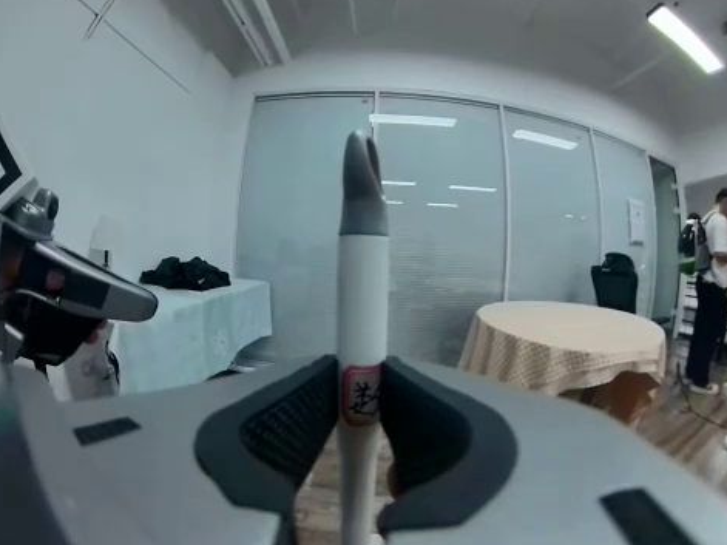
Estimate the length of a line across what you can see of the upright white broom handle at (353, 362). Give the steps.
Actual span ~ 1.9 cm
Edge pixels: (338, 362), (382, 362)
Span in the image = 382 - 338 = 44 px
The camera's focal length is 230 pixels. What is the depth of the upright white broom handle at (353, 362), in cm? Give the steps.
Distance = focal length * actual span / span in the image = 230 * 1.9 / 44 = 9.9 cm
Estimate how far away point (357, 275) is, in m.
0.10
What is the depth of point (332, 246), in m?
1.74
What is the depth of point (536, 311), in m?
1.16
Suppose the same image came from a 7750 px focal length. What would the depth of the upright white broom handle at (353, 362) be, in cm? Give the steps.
Distance = focal length * actual span / span in the image = 7750 * 1.9 / 44 = 334.7 cm
